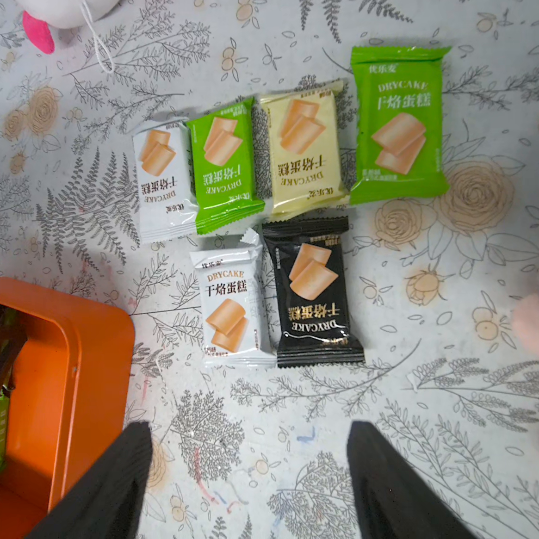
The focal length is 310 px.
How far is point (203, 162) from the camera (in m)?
0.22
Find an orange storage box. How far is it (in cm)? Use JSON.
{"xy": [73, 362], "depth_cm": 20.6}
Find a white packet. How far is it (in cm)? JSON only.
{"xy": [236, 329], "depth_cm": 20.9}
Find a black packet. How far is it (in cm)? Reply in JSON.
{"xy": [316, 339], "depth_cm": 19.1}
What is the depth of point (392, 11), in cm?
19.6
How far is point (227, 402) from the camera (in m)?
0.23
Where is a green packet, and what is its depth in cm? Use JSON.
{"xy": [397, 73], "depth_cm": 17.8}
